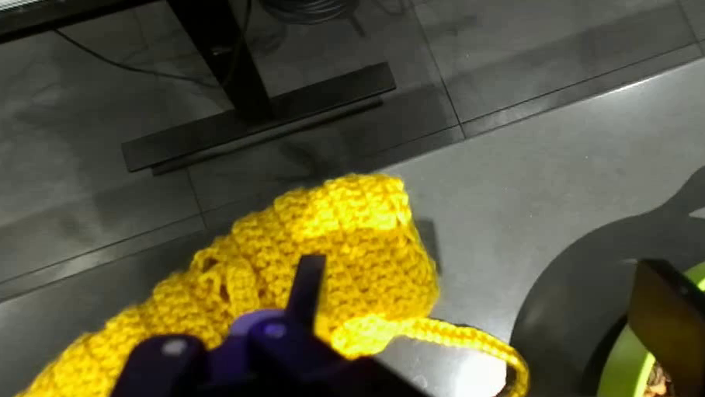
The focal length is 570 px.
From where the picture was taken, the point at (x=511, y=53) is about 129.0 cm away.
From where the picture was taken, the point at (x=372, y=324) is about 25.2 cm away.
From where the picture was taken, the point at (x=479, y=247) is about 32.1 cm away.
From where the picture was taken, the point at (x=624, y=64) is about 129.3 cm away.
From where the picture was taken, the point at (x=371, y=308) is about 25.1 cm away.
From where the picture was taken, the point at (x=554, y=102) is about 127.4 cm away.
